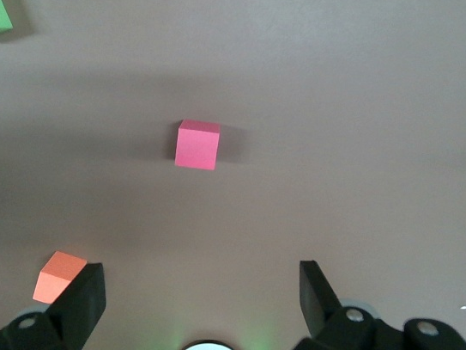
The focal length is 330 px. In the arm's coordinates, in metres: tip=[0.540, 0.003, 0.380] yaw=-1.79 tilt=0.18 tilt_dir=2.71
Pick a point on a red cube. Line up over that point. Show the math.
Red cube: at (196, 144)
Going straight down, the gripper lands at: (225, 111)
Error right in the image ≈ -0.040 m
Error up in the image ≈ -0.038 m
Image right, in the arm's axes = (cos(yaw), sin(yaw)) = (cos(-1.79), sin(-1.79)) = (-0.217, -0.976)
Image up, in the arm's axes = (-sin(yaw), cos(yaw)) = (0.976, -0.217)
Move = error right * image right + error up * image up = -0.040 * (-0.217, -0.976) + (-0.038) * (0.976, -0.217) = (-0.028, 0.047) m
New position = tip + move = (0.540, 0.003) + (-0.028, 0.047) = (0.512, 0.050) m
Distance to move = sqrt((-0.028)^2 + 0.047^2) = 0.055 m
Lined up before moving (within 0.02 m)? 0.055 >= 0.02, so no
